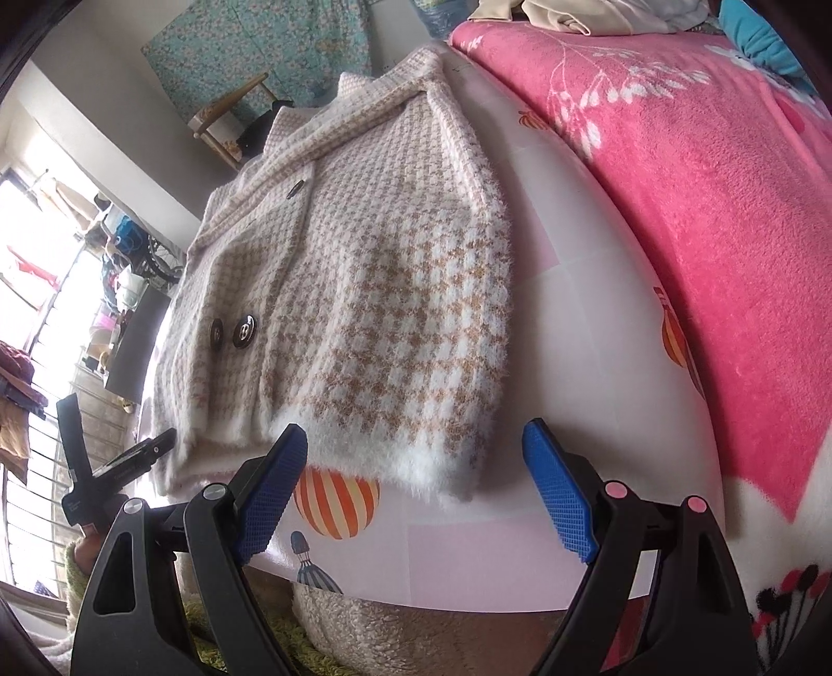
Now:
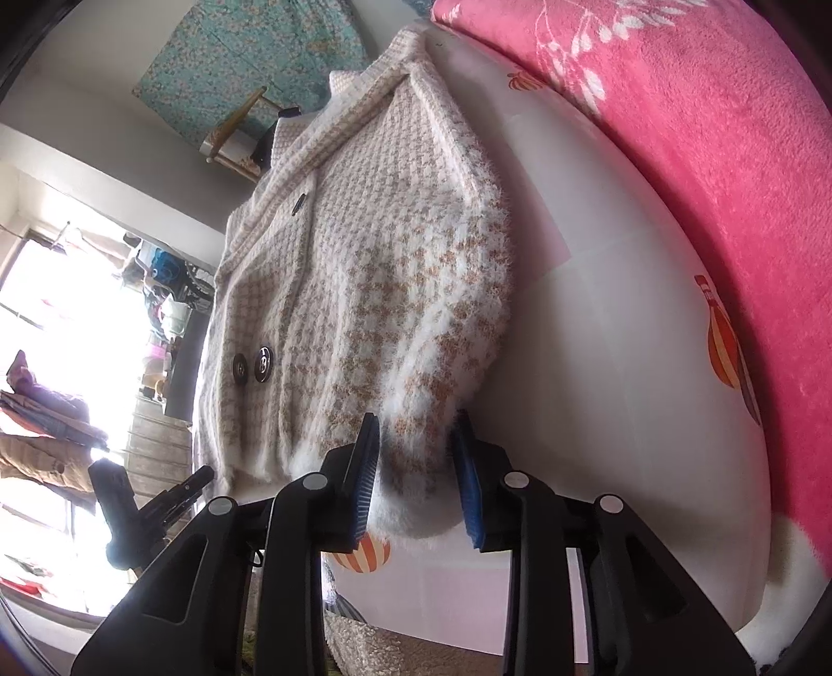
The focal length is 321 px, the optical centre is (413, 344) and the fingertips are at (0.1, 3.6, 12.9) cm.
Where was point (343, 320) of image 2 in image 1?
[345, 294]
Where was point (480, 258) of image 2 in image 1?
[487, 257]
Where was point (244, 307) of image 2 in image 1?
[227, 276]
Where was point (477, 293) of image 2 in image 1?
[485, 285]
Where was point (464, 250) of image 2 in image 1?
[473, 249]
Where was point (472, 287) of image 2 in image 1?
[481, 280]
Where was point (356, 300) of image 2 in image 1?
[362, 277]
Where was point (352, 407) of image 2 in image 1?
[351, 370]
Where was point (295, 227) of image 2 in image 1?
[291, 209]
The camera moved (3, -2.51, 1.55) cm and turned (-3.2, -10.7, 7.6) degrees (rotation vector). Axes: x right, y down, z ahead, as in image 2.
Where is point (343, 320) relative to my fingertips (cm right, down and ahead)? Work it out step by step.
Same point in image 1: (345, 294)
Lens distortion: small
With the camera's turn undone = (345, 294) rotated by (3.2, 10.7, -7.6) degrees = (398, 282)
Shift in x = 398 - 343 = 55 px
Pixels from centre = 398 - 413 = -15 px
Depth = (focal length * move right - pixels from centre * move ahead) / shift = (321 * 3 - (-15) * 1.55) / 55 = (963 - (-23.25)) / 55 = 986.25 / 55 = 17.9 cm
Right of the camera = (x - centre x) * depth / focal length = (343 - 413) * 17.9 / 321 = -3.9 cm
Down from the camera = (y - centre y) * depth / focal length = (320 - 344) * 17.9 / 321 = -1.3 cm
Offset = (right, down, depth) - fingertips = (-3.9, -1.3, 17.9) - (0.1, 3.6, 12.9) = (-4.0, -4.9, 5.0) cm
Between the fingers? no
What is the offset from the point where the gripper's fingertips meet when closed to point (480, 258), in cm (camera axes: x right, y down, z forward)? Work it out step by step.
Same point in image 1: (487, 257)
Lens distortion: small
With the camera's turn undone = (487, 257) rotated by (3.2, 10.7, -7.6) degrees = (541, 217)
Shift in x = 541 - 480 = 61 px
Pixels from centre = 541 - 413 = 128 px
Depth = (focal length * move right - pixels from centre * move ahead) / shift = (321 * 3 - 128 * 1.55) / 61 = (963 - 198.4) / 61 = 764.6 / 61 = 12.5 cm
Right of the camera ≈ 2.7 cm
Down from the camera ≈ -3.5 cm
Offset = (right, down, depth) - fingertips = (2.7, -3.5, 12.5) - (0.1, 3.6, 12.9) = (2.6, -7.1, -0.4) cm
Between the fingers? no
